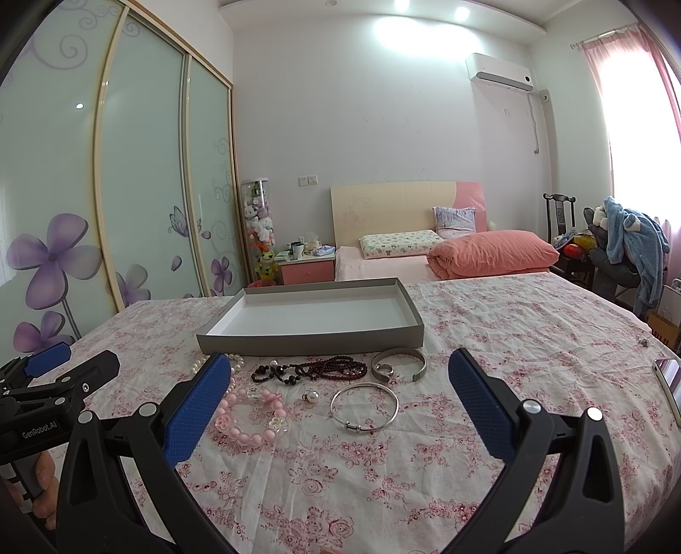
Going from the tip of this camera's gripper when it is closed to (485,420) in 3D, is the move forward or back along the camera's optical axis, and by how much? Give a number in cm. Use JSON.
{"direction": "back", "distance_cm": 6.1}

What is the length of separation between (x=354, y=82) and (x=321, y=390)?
2673mm

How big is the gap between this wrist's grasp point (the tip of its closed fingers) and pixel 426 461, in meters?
0.14

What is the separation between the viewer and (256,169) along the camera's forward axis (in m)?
2.29

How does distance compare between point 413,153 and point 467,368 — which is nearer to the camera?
point 467,368

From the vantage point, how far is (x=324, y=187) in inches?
92.46

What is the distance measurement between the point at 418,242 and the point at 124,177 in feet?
6.58

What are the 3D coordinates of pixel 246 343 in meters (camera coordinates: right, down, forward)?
(-0.131, 0.093, 0.343)

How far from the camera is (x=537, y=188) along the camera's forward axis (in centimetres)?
228.1

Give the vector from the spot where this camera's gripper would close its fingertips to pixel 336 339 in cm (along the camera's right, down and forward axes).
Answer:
(-0.5, 4.5, 20.7)

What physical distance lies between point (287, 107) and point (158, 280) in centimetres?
194.4

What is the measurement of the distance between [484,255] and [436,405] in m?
1.18

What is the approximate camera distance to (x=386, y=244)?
202.8 centimetres

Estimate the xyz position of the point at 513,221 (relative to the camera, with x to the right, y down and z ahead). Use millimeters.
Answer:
(1906, -606, 2401)

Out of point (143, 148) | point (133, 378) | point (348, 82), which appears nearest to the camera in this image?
point (133, 378)

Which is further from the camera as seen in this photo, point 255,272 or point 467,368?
point 255,272

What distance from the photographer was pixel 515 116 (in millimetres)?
2046

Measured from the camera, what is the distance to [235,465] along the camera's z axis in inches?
6.89

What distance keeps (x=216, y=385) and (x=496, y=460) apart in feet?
0.72

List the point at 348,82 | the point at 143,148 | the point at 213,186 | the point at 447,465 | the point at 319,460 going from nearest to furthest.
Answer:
the point at 447,465
the point at 319,460
the point at 143,148
the point at 213,186
the point at 348,82

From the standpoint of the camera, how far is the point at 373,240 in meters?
2.17

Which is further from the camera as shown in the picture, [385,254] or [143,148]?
[385,254]

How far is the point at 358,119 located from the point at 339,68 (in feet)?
2.01

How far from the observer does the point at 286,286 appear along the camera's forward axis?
1.788 feet

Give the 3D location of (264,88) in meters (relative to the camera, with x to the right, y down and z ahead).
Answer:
(-0.747, -1.863, 2.042)

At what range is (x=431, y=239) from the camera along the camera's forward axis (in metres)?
2.04

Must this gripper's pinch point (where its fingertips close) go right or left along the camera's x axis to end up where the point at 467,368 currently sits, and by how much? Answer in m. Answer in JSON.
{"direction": "right", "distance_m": 0.048}
